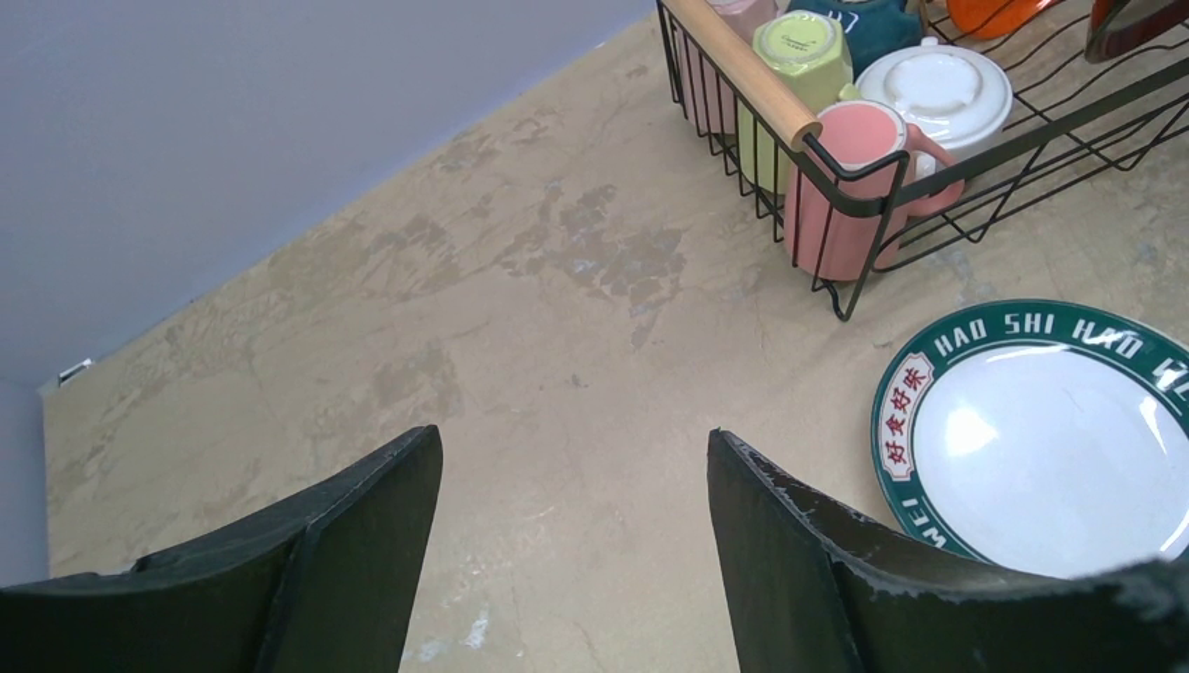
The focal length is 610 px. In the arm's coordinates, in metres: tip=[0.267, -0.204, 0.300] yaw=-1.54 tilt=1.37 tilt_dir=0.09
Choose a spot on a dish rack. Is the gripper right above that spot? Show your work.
Dish rack: at (1095, 112)
Where the gripper would land: (703, 591)
Error right in the picture ≈ 0.248 m
Error up in the picture ≈ 0.219 m
Picture right, in the arm's axes = (cos(yaw), sin(yaw)) = (cos(-1.54), sin(-1.54)) = (0.031, -1.000)
Picture up, in the arm's axes = (-sin(yaw), cos(yaw)) = (1.000, 0.031)
Move = error right · picture right + error up · picture up = 0.248 · (0.031, -1.000) + 0.219 · (1.000, 0.031) = (0.227, -0.241) m
New position = tip + move = (0.267, -0.204) + (0.227, -0.241) = (0.494, -0.445) m
Distance to move = √(0.227² + (-0.241)²) = 0.331 m
Lined up (within 0.02 m)? 0.331 ≥ 0.02, so no
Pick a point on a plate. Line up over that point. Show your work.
Plate: at (1029, 435)
Where the gripper would land: (703, 591)
Error right in the picture ≈ 0.212 m
Error up in the picture ≈ 0.083 m
Picture right, in the arm's axes = (cos(yaw), sin(yaw)) = (cos(-1.54), sin(-1.54)) = (0.031, -1.000)
Picture up, in the arm's axes = (-sin(yaw), cos(yaw)) = (1.000, 0.031)
Move = error right · picture right + error up · picture up = 0.212 · (0.031, -1.000) + 0.083 · (1.000, 0.031) = (0.090, -0.209) m
New position = tip + move = (0.267, -0.204) + (0.090, -0.209) = (0.357, -0.413) m
Distance to move = √(0.090² + (-0.209)²) = 0.228 m
Lined up before the move (within 0.02 m)? 0.228 ≥ 0.02, so no
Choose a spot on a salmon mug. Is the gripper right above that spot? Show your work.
Salmon mug: at (864, 129)
Where the gripper would land: (703, 591)
Error right in the picture ≈ 0.132 m
Error up in the picture ≈ 0.241 m
Picture right, in the arm's axes = (cos(yaw), sin(yaw)) = (cos(-1.54), sin(-1.54)) = (0.031, -1.000)
Picture up, in the arm's axes = (-sin(yaw), cos(yaw)) = (1.000, 0.031)
Move = error right · picture right + error up · picture up = 0.132 · (0.031, -1.000) + 0.241 · (1.000, 0.031) = (0.245, -0.125) m
New position = tip + move = (0.267, -0.204) + (0.245, -0.125) = (0.512, -0.329) m
Distance to move = √(0.245² + (-0.125)²) = 0.275 m
Lined up (within 0.02 m)? 0.275 ≥ 0.02, so no
